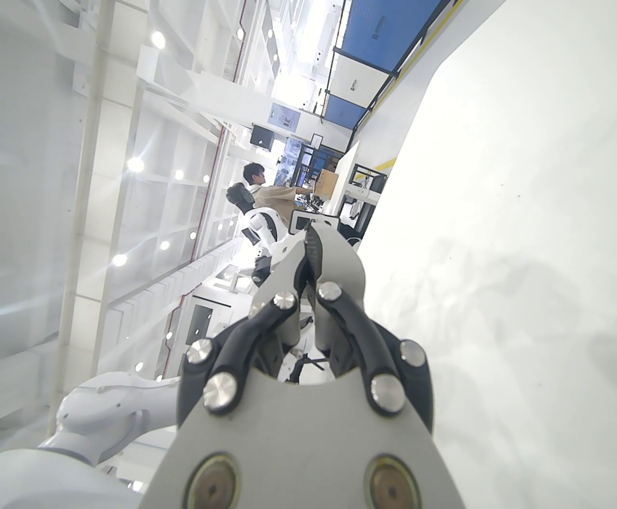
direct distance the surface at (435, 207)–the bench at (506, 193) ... 0.11 meters
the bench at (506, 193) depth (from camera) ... 0.21 meters
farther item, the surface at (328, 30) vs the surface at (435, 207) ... The surface at (328, 30)
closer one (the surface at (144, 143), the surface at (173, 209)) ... The surface at (144, 143)
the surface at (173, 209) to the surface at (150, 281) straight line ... 1.45 meters
